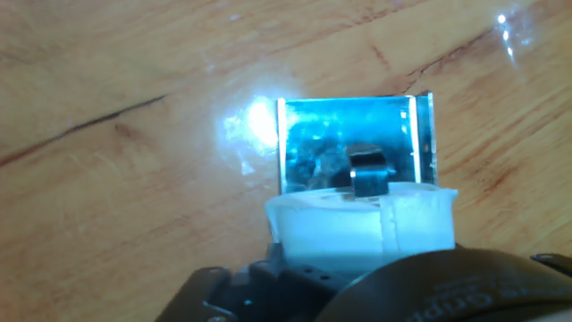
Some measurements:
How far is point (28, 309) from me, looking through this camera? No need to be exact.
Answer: Point (28, 309) has a depth from the camera of 26 cm.
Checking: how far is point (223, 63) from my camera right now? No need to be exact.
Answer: In camera coordinates, point (223, 63) has a depth of 28 cm.
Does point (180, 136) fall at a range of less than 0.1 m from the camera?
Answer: No
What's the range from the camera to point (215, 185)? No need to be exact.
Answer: Relative to the camera, point (215, 185) sits at a depth of 27 cm.
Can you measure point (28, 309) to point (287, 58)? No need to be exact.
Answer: The distance of point (28, 309) from point (287, 58) is about 23 cm.
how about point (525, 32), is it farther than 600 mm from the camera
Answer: No
